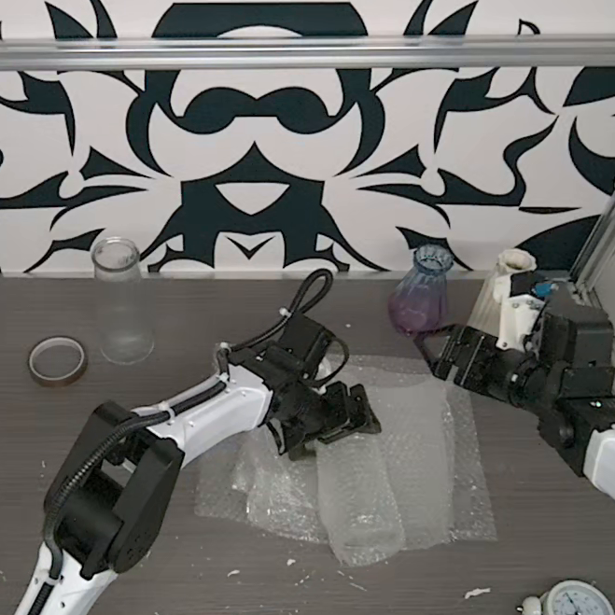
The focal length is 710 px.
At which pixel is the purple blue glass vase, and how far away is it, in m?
(423, 293), 1.073 m
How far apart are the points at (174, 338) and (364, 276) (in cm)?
38.2
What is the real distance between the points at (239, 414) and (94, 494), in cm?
17.4
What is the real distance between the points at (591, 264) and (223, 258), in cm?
63.6
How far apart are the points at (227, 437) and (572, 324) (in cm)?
35.1
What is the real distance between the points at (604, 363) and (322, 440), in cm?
35.2
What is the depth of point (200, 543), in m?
0.931
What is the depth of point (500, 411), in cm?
95.7
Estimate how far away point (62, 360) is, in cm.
111.2
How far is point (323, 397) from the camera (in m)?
0.915
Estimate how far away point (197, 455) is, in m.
0.663
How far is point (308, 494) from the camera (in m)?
0.955
